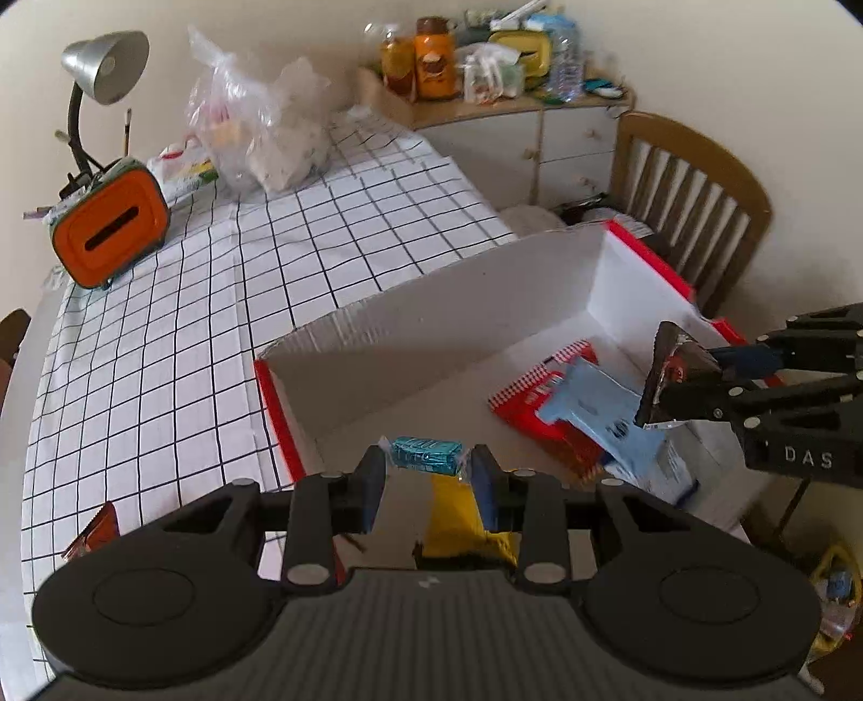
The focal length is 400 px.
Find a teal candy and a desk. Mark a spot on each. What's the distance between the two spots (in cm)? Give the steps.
Teal candy: at (427, 456), depth ≈ 14.3 cm
Desk: at (163, 344), depth ≈ 38.9 cm
Difference in the image plane ≈ 30.6 cm
Depth difference = 38.9 − 14.3 = 24.6 cm
Distance = √(difference in the image plane² + depth difference²) = √(30.6² + 24.6²) = 39.3 cm
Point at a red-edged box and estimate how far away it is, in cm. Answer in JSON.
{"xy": [432, 302], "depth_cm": 26.8}
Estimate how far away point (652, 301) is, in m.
0.273
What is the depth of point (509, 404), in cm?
30.4
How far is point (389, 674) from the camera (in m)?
0.040
